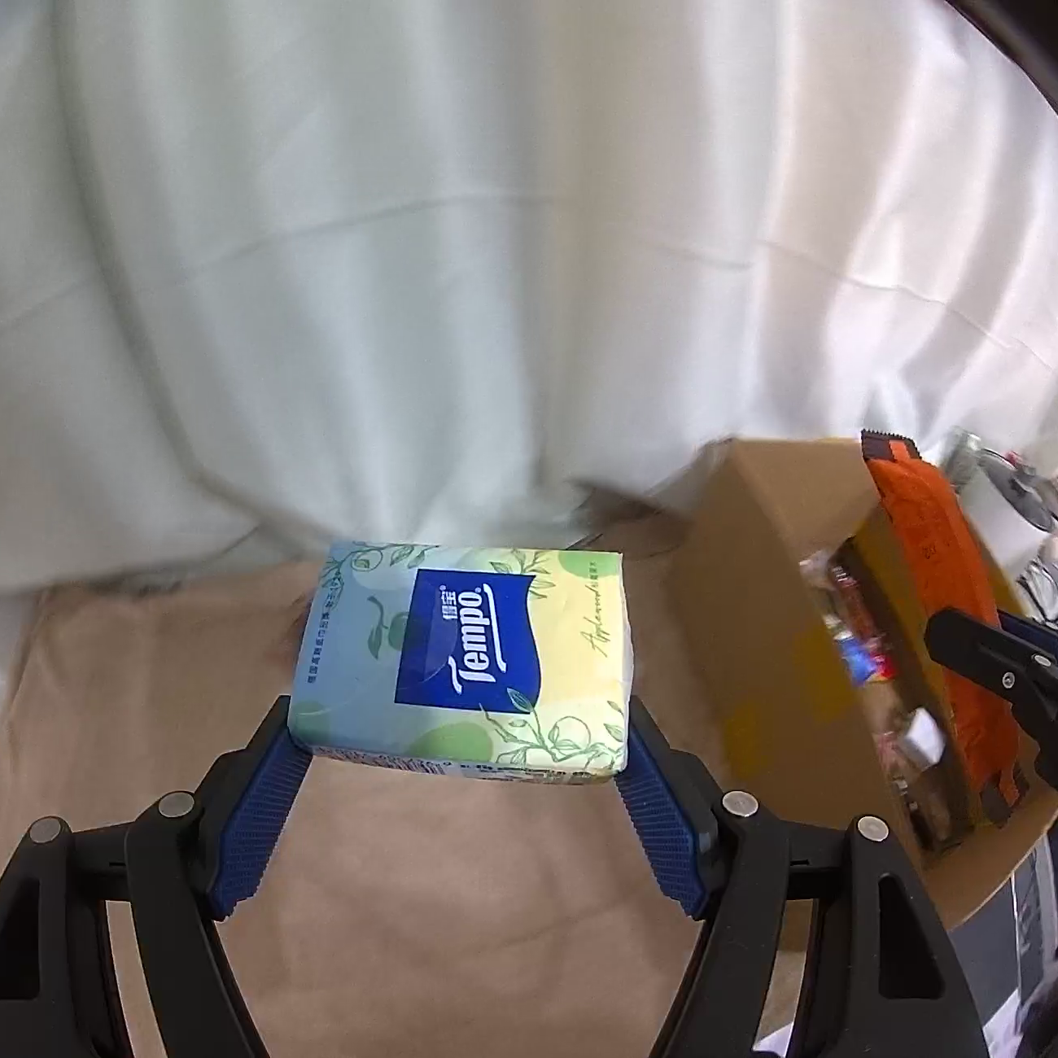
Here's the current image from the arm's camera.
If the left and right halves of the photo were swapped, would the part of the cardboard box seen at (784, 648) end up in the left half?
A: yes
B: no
A: yes
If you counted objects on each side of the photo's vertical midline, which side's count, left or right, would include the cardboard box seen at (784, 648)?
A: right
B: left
A: right
